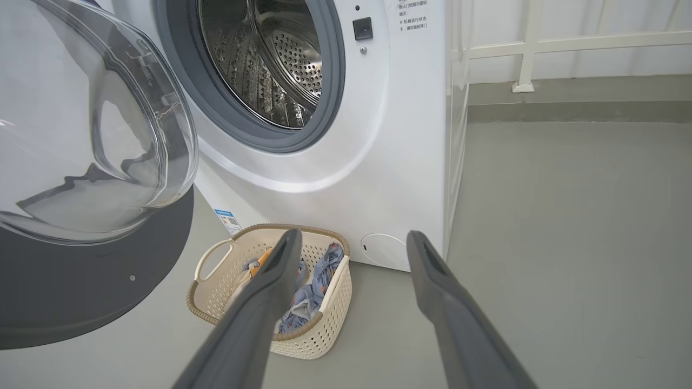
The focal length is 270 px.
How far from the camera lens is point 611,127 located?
84.6 cm

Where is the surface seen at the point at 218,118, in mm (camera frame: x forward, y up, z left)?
(504, 139, 237)

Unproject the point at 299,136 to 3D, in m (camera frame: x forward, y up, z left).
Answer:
(0.453, 0.095, 0.075)

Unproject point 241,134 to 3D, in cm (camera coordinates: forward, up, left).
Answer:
(51.0, 11.1, 19.4)

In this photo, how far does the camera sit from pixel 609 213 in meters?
0.58

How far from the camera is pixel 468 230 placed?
0.63m

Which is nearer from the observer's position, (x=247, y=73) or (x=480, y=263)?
(x=480, y=263)

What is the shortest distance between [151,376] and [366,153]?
596mm

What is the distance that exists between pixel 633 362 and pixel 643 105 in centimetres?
86.5

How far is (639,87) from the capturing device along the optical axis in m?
0.87

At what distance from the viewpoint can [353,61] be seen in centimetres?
34.0

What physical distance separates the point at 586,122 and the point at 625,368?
2.762 ft

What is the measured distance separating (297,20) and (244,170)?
0.40 metres

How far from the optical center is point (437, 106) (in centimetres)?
31.8

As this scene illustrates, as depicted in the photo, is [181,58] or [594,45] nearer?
[181,58]

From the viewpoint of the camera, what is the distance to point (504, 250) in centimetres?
56.8

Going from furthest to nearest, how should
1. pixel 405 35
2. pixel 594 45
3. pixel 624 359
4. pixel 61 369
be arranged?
pixel 594 45 → pixel 61 369 → pixel 624 359 → pixel 405 35

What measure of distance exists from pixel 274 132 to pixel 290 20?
1.144ft

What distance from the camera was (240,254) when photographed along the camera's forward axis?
593 mm

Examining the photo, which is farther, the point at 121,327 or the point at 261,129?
the point at 121,327

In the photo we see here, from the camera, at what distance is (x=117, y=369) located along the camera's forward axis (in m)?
0.53

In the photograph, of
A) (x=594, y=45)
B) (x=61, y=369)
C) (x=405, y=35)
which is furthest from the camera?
(x=594, y=45)

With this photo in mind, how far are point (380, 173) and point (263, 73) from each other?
48.0cm
